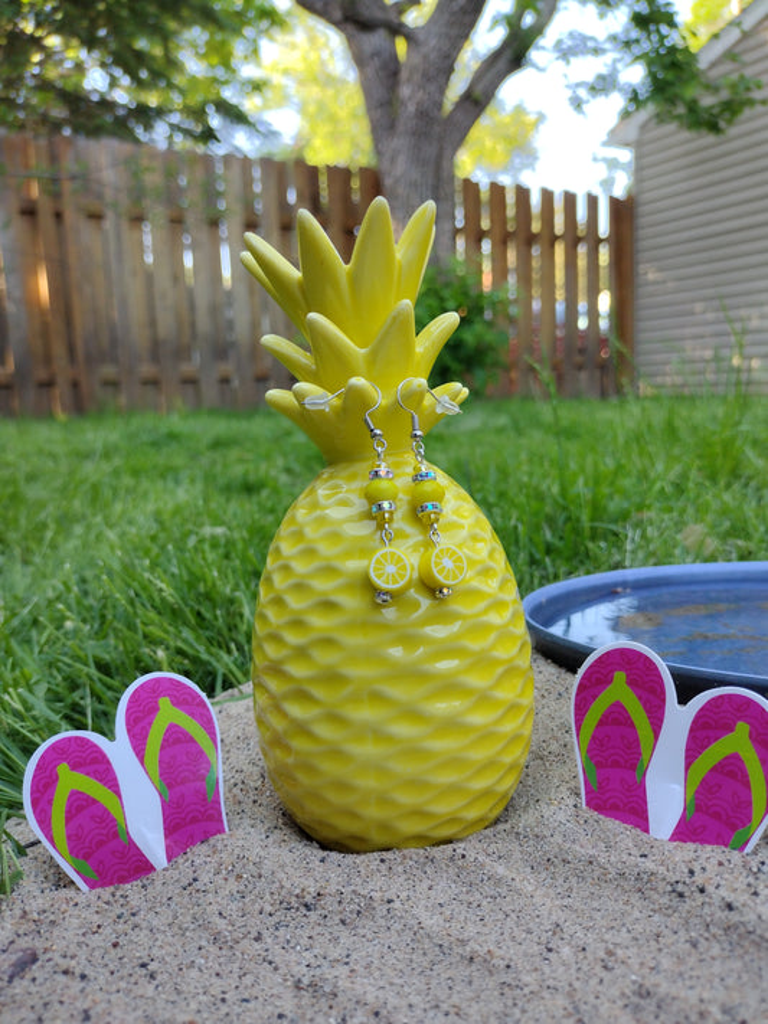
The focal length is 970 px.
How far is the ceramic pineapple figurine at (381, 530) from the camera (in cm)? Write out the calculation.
Opposite edges: (381, 197), (398, 846)
Real span ≈ 15.8 cm
Span in the image = √((398 − 381)² + (846 − 197)²) = 649 px
Depth = focal length × real span / span in the image = 970 × 15.8 / 649 = 23.6 cm
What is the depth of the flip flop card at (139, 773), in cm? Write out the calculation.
Opposite edges: (32, 831), (217, 724)
Real span ≈ 5.3 cm
Span in the image = √((217 − 32)² + (831 − 724)²) = 214 px
Depth = focal length × real span / span in the image = 970 × 5.3 / 214 = 24.0 cm
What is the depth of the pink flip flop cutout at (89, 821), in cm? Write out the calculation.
Opposite edges: (53, 737), (108, 886)
Real span ≈ 3.9 cm
Span in the image = √((108 − 53)² + (886 − 737)²) = 159 px
Depth = focal length × real span / span in the image = 970 × 3.9 / 159 = 23.8 cm
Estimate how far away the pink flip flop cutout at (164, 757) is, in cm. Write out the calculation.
Opposite edges: (151, 673), (178, 856)
Real span ≈ 4.8 cm
Span in the image = √((178 − 151)² + (856 − 673)²) = 185 px
Depth = focal length × real span / span in the image = 970 × 4.8 / 185 = 25.2 cm
